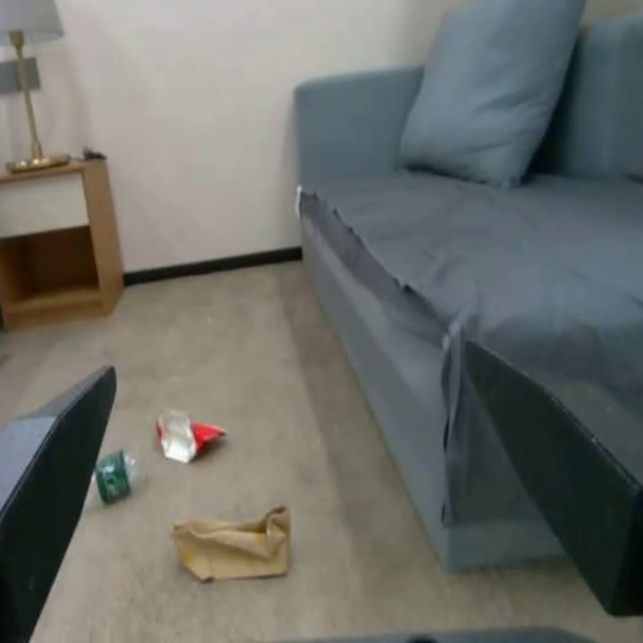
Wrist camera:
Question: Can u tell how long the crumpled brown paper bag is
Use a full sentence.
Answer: A ruler laid along the crumpled brown paper bag would read about 7.0 in.

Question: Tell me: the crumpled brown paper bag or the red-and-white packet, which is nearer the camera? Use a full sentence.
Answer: Of the two, the crumpled brown paper bag and the red-and-white packet, the one nearest the camera is the crumpled brown paper bag.

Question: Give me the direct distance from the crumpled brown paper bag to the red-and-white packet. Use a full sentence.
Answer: The red-and-white packet lies at a distance from the crumpled brown paper bag of about 11.3 in.

